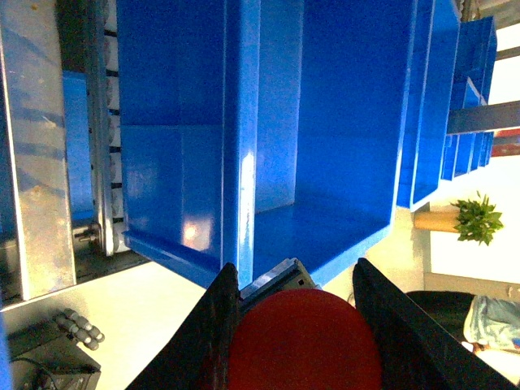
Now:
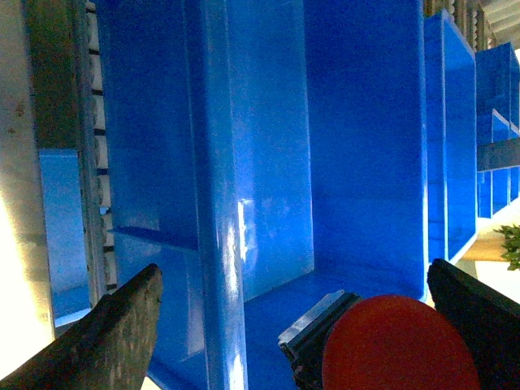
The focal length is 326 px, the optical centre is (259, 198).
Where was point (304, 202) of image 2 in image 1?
[291, 137]
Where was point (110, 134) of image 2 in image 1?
[122, 35]
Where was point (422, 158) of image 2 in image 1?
[402, 101]
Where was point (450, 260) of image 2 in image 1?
[413, 204]
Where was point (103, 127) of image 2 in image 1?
[114, 29]
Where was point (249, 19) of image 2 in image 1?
out of view
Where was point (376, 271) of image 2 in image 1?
[350, 204]
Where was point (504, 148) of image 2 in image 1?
[473, 114]
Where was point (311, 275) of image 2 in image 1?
[291, 206]
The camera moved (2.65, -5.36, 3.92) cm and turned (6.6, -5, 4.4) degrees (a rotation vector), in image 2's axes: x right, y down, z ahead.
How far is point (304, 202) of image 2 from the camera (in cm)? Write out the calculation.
In image 1: (291, 137)
Lens distortion: small
Without the rotation = (291, 137) rotated by (-6.6, 5, -4.4) degrees = (316, 171)
Parallax in y = 171 - 202 = -31 px
Pixels from centre = 171 - 198 = -27 px
Depth = (focal length * move down - pixels from centre * move ahead) / parallax = (326 * (-5.36) - (-27) * 3.92) / (-31) = (-1747.36 - (-105.84)) / (-31) = -1641.52 / (-31) = 53.0 cm
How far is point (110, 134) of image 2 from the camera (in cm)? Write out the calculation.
In image 1: (122, 35)
Lens distortion: small
Without the rotation = (122, 35) rotated by (-6.6, 5, -4.4) degrees = (150, 93)
Parallax in y = 93 - 134 = -41 px
Pixels from centre = 93 - 198 = -105 px
Depth = (focal length * move down - pixels from centre * move ahead) / parallax = (326 * (-5.36) - (-105) * 3.92) / (-41) = (-1747.36 - (-411.6)) / (-41) = -1335.76 / (-41) = 32.6 cm
